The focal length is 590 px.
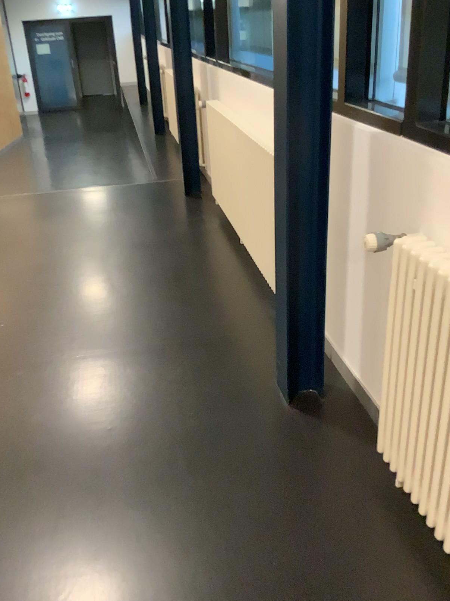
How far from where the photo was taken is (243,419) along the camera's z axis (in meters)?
2.32

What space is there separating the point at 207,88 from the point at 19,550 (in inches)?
148

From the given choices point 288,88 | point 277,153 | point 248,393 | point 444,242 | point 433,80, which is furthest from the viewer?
point 248,393

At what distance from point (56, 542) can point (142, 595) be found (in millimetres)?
354

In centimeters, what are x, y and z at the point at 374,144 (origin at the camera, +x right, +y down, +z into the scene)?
(50, -52, 197)

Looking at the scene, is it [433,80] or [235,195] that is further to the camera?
[235,195]

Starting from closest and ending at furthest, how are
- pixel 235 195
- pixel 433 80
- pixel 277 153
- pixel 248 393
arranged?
pixel 433 80 < pixel 277 153 < pixel 248 393 < pixel 235 195

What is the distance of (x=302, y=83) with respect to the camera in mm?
1927

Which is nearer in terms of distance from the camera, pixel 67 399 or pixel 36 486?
pixel 36 486

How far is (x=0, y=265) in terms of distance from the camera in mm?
3910

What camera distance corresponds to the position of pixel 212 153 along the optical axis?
4.54 metres

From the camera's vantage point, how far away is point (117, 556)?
5.78 ft

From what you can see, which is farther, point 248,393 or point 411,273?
point 248,393

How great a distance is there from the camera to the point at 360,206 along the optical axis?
2139mm

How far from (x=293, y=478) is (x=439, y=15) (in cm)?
148

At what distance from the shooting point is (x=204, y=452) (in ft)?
7.07

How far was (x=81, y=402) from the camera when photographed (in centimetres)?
246

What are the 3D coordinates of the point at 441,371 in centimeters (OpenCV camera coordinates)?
(54, 18, 149)

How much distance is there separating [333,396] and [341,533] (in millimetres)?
693

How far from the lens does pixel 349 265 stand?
230 cm

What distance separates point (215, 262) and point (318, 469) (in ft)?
6.40

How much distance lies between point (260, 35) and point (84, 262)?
2.13 metres

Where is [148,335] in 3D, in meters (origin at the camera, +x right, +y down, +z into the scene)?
(-0.38, 0.17, 2.95)
